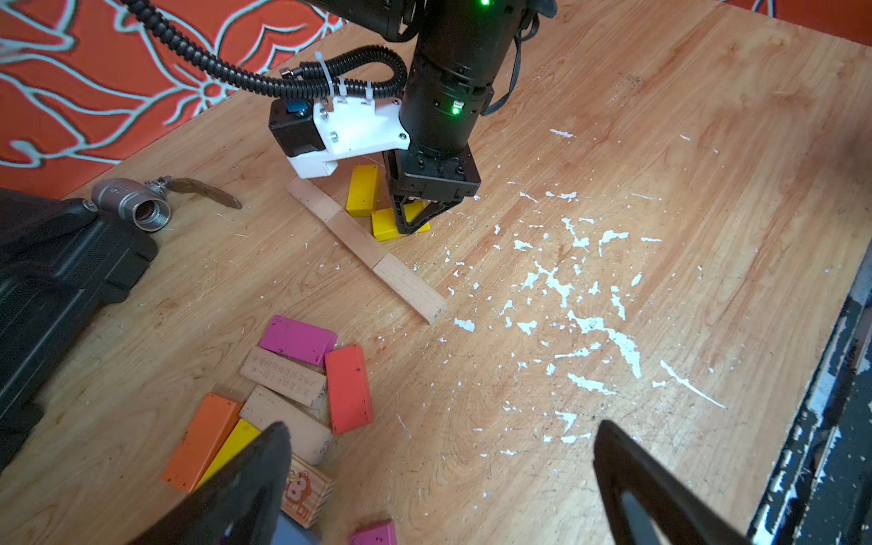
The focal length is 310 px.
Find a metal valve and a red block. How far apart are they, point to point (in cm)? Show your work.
Metal valve: at (136, 207), depth ≈ 32.0 cm
Red block: at (349, 387), depth ≈ 24.9 cm
Gap across the image ≈ 28.8 cm
Depth gap = 32.0 − 24.9 = 7.1 cm
Straight-line distance = √(gap across the image² + depth gap²) = √(28.8² + 7.1²) = 29.7 cm
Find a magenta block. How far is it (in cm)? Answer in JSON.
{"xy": [297, 339], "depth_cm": 27.1}
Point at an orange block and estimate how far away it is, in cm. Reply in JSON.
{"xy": [200, 441], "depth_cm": 24.1}
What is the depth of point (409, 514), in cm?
22.1
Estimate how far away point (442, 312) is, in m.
0.286
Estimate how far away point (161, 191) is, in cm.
35.9
